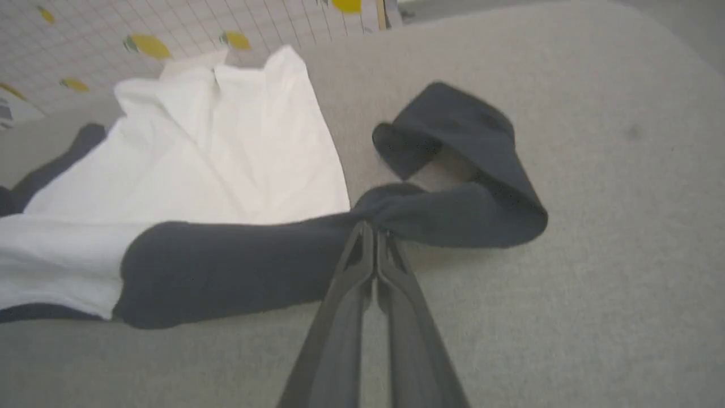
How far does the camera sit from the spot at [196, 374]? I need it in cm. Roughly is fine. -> 19 cm, roughly.
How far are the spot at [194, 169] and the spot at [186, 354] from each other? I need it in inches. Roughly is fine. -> I get 6 in.
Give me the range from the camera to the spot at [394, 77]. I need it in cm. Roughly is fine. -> Depth: 29 cm.
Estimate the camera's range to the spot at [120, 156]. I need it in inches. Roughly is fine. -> The depth is 11 in.
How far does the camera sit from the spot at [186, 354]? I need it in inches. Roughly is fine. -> Somewhere near 8 in.
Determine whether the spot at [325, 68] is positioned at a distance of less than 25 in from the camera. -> Yes
